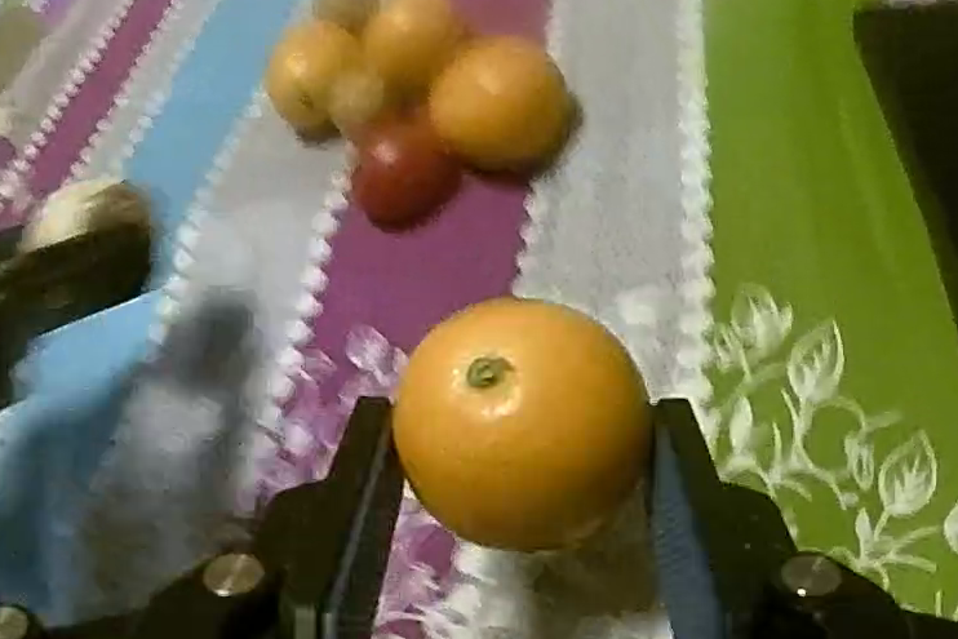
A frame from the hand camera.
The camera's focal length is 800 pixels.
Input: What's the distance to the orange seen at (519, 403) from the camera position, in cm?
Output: The depth is 10.4 cm.
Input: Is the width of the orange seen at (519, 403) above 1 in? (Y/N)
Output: Y
